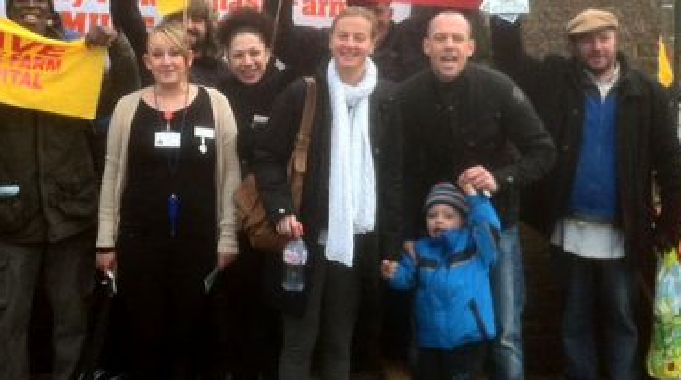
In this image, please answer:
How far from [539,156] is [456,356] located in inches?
33.1

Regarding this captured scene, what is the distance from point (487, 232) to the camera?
202 inches

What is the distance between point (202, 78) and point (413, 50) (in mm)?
1009

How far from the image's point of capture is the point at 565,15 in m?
6.65

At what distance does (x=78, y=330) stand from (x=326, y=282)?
3.62ft

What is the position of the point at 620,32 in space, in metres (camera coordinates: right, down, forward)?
(1.38, -0.78, 6.71)

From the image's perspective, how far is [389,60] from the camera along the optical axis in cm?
598

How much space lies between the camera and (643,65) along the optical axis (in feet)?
22.2

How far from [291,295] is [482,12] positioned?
1896 mm

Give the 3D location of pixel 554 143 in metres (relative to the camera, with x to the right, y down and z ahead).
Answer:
(0.90, -0.20, 5.73)

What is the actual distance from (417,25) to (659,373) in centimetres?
187

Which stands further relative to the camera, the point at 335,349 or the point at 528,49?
the point at 528,49

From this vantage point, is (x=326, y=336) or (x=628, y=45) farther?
(x=628, y=45)

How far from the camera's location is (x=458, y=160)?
5.28m

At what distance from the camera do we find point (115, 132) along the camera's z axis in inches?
199

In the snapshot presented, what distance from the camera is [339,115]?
4.97 meters

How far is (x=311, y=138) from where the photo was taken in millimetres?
5012

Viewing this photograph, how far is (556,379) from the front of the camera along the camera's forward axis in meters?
6.78

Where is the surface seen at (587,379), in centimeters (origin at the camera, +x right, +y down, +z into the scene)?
(109, 84, 606)

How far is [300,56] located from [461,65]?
2.74ft
